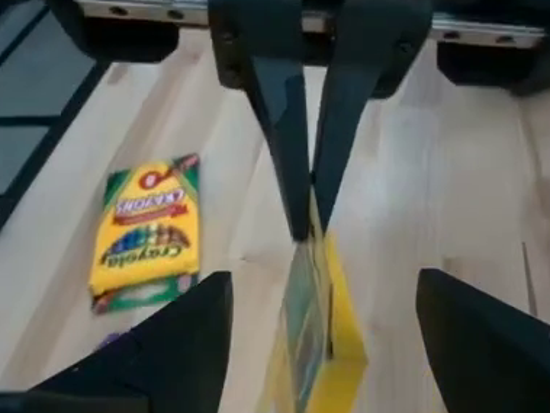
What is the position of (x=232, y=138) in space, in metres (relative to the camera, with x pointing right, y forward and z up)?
(-0.032, 0.372, 0.052)

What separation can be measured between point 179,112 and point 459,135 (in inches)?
8.93

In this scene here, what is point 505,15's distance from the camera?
0.542 feet

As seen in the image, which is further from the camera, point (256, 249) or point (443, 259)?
point (256, 249)

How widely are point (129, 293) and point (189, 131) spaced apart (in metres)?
0.148

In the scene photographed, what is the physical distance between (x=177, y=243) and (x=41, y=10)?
9.176 ft

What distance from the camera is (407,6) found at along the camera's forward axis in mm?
144

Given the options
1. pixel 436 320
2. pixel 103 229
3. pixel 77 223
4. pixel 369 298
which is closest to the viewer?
pixel 436 320

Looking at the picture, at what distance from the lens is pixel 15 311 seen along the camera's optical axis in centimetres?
30.9

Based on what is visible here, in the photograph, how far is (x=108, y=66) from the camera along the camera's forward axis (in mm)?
483

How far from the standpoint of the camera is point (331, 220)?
0.301 meters

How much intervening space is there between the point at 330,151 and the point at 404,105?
22.8 cm

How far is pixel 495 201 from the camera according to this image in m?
0.285

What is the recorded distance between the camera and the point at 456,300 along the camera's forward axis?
0.285ft

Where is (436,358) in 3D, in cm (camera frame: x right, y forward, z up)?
(3.3, 9.5, -3.1)

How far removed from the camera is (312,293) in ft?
0.429

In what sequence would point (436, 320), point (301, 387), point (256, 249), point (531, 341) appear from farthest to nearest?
point (256, 249) → point (301, 387) → point (436, 320) → point (531, 341)

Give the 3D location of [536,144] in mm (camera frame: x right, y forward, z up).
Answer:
(172, 305, 41)

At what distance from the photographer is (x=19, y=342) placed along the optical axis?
11.55 inches

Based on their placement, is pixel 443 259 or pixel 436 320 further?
pixel 443 259

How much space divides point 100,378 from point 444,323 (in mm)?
63

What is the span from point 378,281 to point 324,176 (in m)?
0.135

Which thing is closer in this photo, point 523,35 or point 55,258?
point 523,35
